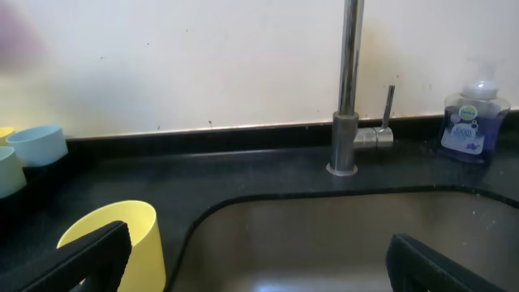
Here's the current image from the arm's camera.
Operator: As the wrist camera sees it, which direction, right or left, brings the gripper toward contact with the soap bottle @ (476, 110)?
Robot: Right.
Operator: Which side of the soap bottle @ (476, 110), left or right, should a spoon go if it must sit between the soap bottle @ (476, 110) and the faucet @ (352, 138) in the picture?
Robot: Left.
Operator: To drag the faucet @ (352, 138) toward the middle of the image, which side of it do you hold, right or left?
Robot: Left.
